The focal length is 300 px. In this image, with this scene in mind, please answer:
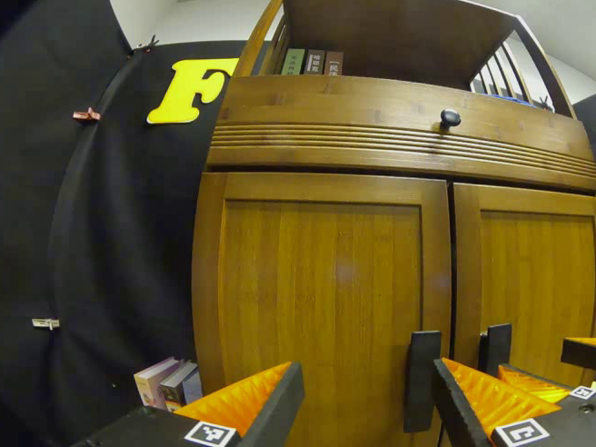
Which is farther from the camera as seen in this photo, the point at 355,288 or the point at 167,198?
the point at 167,198

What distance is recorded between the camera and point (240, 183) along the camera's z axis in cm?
31.8

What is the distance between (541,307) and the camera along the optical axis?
0.252m

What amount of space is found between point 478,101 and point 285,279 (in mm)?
370

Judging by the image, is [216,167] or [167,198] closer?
[216,167]

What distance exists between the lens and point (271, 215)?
0.310 metres

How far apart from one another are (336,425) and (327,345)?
0.408ft

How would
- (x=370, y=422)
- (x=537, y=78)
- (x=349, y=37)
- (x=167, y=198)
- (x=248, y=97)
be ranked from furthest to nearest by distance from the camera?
(x=537, y=78) > (x=167, y=198) > (x=349, y=37) > (x=248, y=97) > (x=370, y=422)

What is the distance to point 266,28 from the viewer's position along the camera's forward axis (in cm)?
44.3

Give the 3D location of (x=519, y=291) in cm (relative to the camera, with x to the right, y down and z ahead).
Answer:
(25.6, 9.4, 26.1)

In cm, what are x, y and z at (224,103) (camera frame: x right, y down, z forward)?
(-10.5, -17.9, 35.2)

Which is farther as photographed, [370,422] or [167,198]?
[167,198]

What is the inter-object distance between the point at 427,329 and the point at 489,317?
0.262ft

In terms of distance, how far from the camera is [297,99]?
1.118 ft

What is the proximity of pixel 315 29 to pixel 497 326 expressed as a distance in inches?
32.52

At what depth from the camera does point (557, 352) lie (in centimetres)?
23.4

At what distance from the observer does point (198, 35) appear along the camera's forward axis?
39.70 inches

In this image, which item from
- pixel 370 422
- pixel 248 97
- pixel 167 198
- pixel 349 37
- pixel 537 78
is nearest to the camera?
pixel 370 422

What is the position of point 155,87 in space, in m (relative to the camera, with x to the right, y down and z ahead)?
(-0.544, -0.537, 0.854)

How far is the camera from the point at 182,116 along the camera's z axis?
2.708 ft

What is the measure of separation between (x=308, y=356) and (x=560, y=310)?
1.079 ft

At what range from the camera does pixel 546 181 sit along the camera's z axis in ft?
0.908

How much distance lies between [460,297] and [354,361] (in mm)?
140
